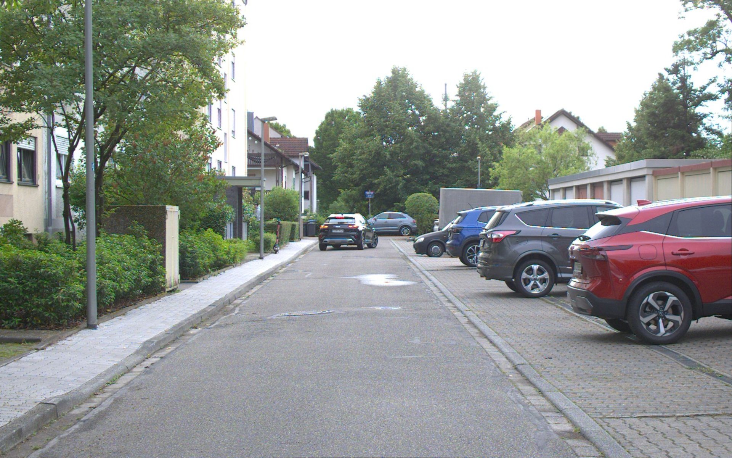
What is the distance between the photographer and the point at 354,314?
1875cm

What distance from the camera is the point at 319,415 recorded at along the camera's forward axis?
31.6 feet

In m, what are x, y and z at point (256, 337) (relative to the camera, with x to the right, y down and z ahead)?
(-1.29, 1.35, 15.72)

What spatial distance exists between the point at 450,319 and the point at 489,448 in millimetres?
9873

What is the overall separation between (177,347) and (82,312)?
1.47 m

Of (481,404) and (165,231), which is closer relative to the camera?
(481,404)

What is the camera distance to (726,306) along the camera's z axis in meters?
14.6

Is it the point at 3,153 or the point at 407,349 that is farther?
the point at 3,153

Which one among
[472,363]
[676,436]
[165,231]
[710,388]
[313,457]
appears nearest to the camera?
[313,457]

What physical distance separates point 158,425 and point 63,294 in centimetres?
631

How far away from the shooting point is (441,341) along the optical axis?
49.1ft

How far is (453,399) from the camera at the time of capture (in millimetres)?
10481

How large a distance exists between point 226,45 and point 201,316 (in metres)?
6.66

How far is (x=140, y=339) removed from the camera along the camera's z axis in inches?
579

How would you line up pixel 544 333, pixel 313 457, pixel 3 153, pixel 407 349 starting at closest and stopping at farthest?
1. pixel 313 457
2. pixel 407 349
3. pixel 544 333
4. pixel 3 153

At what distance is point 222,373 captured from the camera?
12290 millimetres

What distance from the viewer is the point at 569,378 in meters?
12.0

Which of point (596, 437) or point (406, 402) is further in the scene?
point (406, 402)

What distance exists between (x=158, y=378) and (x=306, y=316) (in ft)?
22.2

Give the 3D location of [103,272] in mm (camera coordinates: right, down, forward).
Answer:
(-3115, 572, 15651)

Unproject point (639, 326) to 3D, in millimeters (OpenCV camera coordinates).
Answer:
(3090, 1139, 14613)

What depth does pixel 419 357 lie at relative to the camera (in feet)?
44.1

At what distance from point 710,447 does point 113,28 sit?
42.3ft
